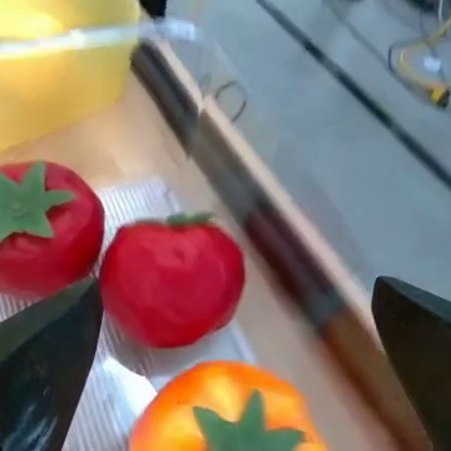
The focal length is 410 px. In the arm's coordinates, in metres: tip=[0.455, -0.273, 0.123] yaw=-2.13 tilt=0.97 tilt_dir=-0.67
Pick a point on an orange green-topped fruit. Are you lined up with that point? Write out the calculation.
Orange green-topped fruit: at (226, 407)
Going straight down, the gripper lands at: (200, 364)
Error right in the image ≈ 0.008 m
Error up in the image ≈ -0.017 m
Image right, in the arm's axes = (cos(yaw), sin(yaw)) = (cos(-2.13), sin(-2.13)) = (-0.531, -0.848)
Image up, in the arm's axes = (-sin(yaw), cos(yaw)) = (0.848, -0.531)
Move = error right * image right + error up * image up = 0.008 * (-0.531, -0.848) + (-0.017) * (0.848, -0.531) = (-0.019, 0.002) m
Target = tip + move = (0.455, -0.273) + (-0.019, 0.002) = (0.436, -0.271) m
Distance to move = sqrt((-0.019)^2 + 0.002^2) = 0.019 m
Lined up (within 0.02 m)? 0.019 < 0.02, so yes
